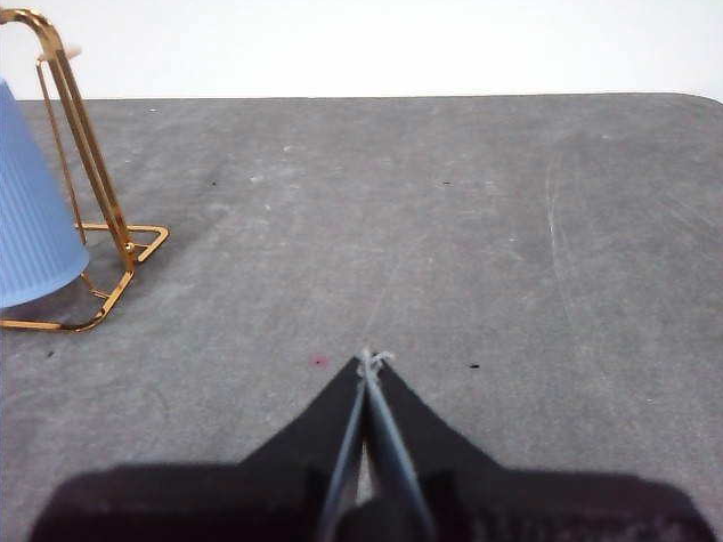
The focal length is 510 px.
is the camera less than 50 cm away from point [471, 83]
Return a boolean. false
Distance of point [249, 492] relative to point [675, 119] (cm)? roughly 70.1 cm
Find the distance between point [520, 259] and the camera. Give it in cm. roughly 37.2 cm
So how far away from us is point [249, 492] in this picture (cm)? roughly 5.4 cm
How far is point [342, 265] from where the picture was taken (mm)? roughly 374 mm
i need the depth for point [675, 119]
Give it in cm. roughly 60.4 cm
